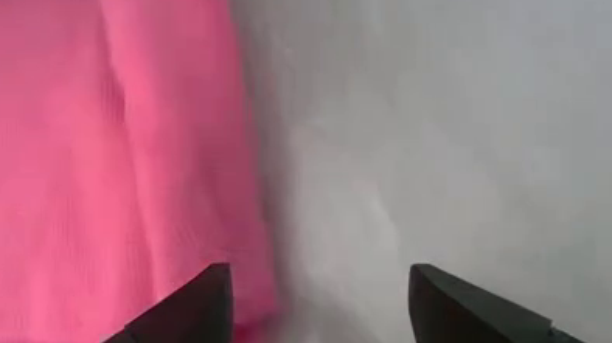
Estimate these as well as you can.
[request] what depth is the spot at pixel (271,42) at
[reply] The depth is 0.185 m.
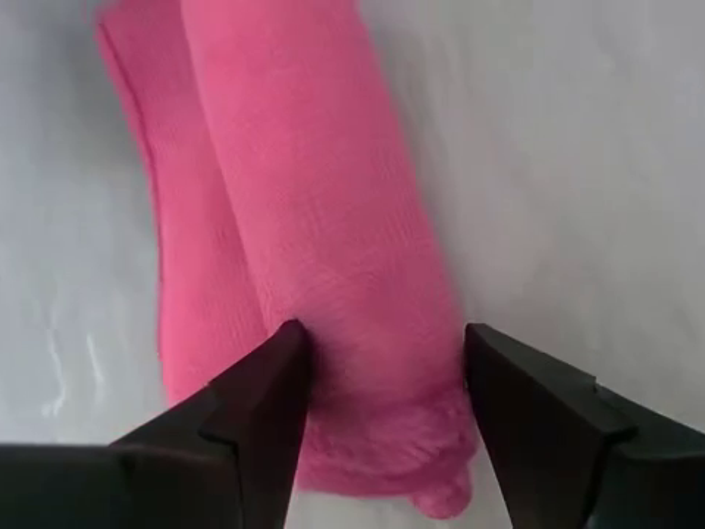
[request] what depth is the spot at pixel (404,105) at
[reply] The depth is 0.150 m.
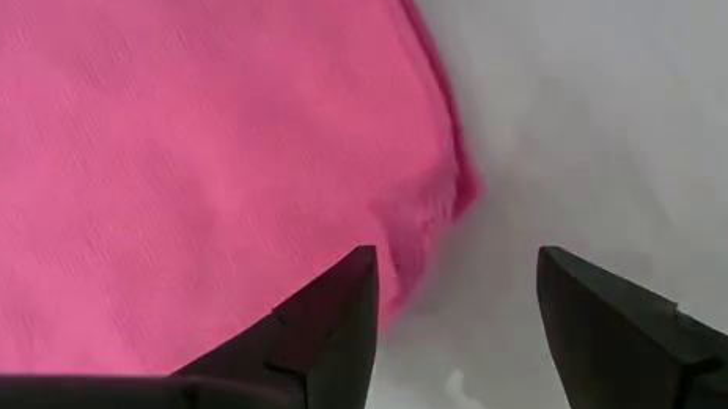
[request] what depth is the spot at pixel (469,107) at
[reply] The depth is 0.135 m.
